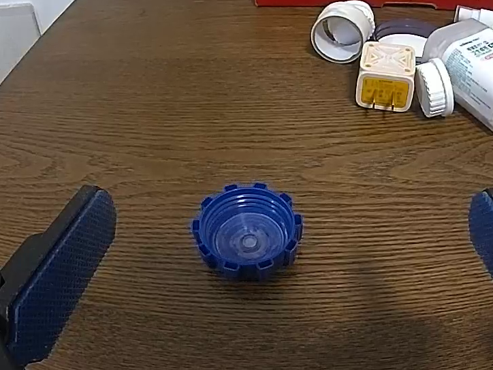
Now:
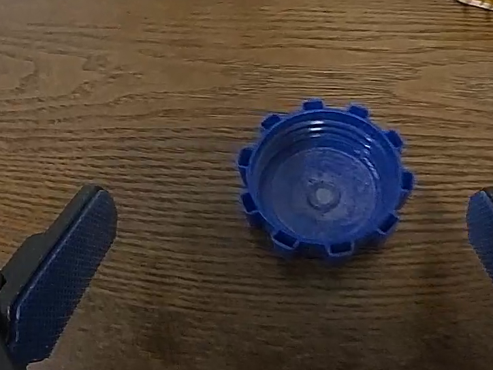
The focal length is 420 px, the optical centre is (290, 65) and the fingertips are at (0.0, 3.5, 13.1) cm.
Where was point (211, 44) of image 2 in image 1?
[178, 148]
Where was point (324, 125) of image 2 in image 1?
[248, 197]
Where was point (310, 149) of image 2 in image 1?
[240, 214]
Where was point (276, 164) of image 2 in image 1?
[219, 223]
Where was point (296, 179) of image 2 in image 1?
[232, 232]
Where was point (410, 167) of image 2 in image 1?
[309, 224]
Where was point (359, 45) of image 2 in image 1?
[282, 145]
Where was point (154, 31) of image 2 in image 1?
[138, 138]
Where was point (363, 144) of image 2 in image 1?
[274, 209]
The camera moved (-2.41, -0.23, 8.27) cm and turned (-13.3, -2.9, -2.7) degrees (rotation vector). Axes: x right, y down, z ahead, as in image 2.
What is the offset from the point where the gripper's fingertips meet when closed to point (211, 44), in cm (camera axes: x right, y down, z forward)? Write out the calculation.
In image 1: (178, 148)
Lens distortion: too large to triangulate
Depth ≈ 19.0 cm
Right of the camera = (x − centre x) × depth ÷ focal length = (211 − 290) × 19.0 ÷ 420 = -3.6 cm
Down from the camera = (y − centre y) × depth ÷ focal length = (44 − 65) × 19.0 ÷ 420 = -0.9 cm
From the fingertips = (right, down, depth) − fingertips = (-3.6, -0.9, 19.0) − (0.0, 3.5, 13.1) = (-3.6, -4.4, 5.9) cm
Between the fingers? no
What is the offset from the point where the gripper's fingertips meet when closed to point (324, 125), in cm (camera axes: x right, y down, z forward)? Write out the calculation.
In image 1: (248, 197)
Lens distortion: small
With the camera's turn undone = (248, 197) rotated by (13.3, 2.9, 2.7) degrees = (267, 94)
Disparity in x = 267 − 324 = -57 px
Pixels from centre = 267 − 290 = -23 px
Depth = (focal length × move right − pixels from centre × move ahead) ÷ disparity = (420 × (-2.41) − (-23) × 8.27) ÷ (-57) = (-1012.2 − (-190.21)) ÷ (-57) = -821.99 ÷ (-57) = 14.4 cm
Right of the camera = (x − centre x) × depth ÷ focal length = (324 − 290) × 14.4 ÷ 420 = 1.2 cm
Down from the camera = (y − centre y) × depth ÷ focal length = (125 − 65) × 14.4 ÷ 420 = 2.1 cm
From the fingertips = (right, down, depth) − fingertips = (1.2, 2.1, 14.4) − (0.0, 3.5, 13.1) = (1.2, -1.4, 1.3) cm
Between the fingers? no
